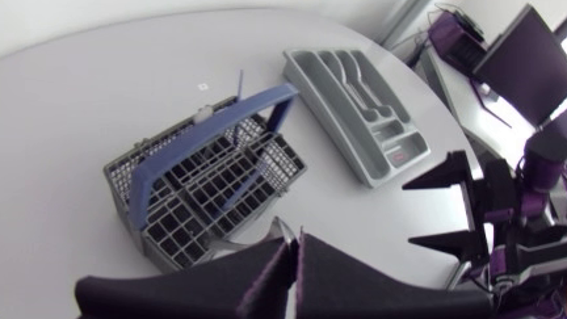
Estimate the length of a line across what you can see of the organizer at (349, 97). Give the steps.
Physical span ≈ 35.9 cm
Edge pixels: (315, 50), (401, 169)
Apparent span = √((401 - 315)² + (169 - 50)²) = 147 px
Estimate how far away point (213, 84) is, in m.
0.56
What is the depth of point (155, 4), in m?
0.58
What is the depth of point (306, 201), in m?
0.52
